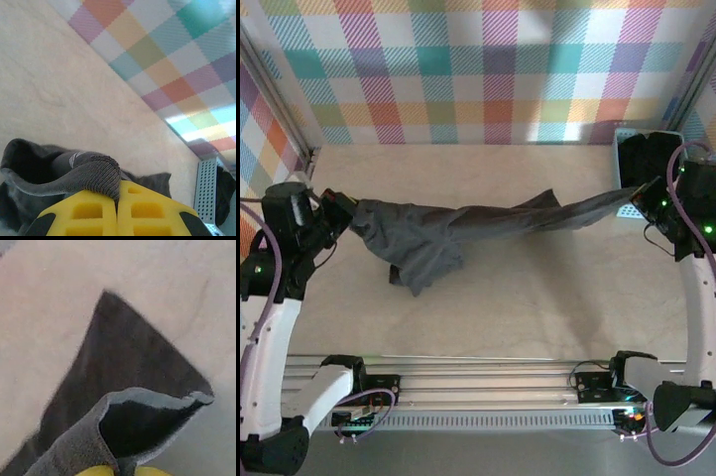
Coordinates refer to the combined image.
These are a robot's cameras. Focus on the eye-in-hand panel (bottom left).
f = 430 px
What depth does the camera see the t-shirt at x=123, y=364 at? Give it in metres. I'd estimate 0.46 m.
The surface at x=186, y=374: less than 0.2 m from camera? nope
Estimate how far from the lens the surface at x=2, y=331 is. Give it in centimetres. I'd say 59 cm.
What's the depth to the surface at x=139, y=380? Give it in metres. Roughly 0.44 m from the viewpoint.
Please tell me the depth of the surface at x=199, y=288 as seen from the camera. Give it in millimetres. The camera is 421 mm from the surface at x=199, y=288.
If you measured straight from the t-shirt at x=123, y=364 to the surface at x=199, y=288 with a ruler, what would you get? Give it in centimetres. ~11 cm
